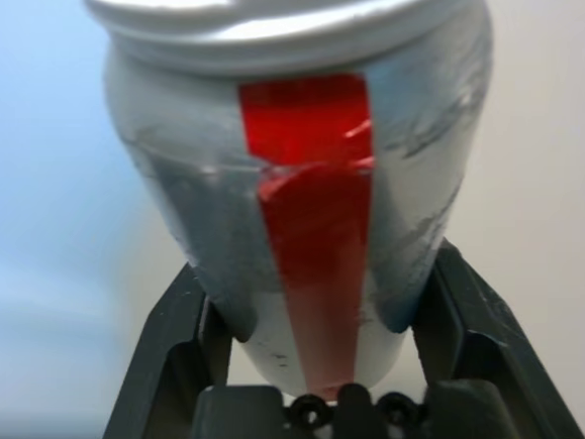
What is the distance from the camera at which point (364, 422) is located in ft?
0.19

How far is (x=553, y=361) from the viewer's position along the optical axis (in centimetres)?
18.2

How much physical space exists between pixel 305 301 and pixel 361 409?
0.067 ft

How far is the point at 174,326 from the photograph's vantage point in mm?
81

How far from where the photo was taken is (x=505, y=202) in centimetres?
22.9

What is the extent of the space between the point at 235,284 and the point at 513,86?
25.5 centimetres

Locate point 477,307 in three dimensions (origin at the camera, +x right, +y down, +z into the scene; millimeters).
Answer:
(38, 18, 83)

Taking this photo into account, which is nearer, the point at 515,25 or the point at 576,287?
the point at 576,287

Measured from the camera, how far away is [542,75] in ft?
0.80

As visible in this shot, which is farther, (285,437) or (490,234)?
(490,234)

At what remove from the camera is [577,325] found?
0.18 metres

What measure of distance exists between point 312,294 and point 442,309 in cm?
3.4

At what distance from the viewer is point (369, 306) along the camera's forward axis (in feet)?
0.26

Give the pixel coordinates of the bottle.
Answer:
[299, 175]

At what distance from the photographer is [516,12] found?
27.5 cm

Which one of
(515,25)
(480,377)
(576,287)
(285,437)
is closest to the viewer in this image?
(285,437)

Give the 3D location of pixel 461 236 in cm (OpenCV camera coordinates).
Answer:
(10.2, 1.0, 24.1)

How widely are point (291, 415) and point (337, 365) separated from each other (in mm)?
35
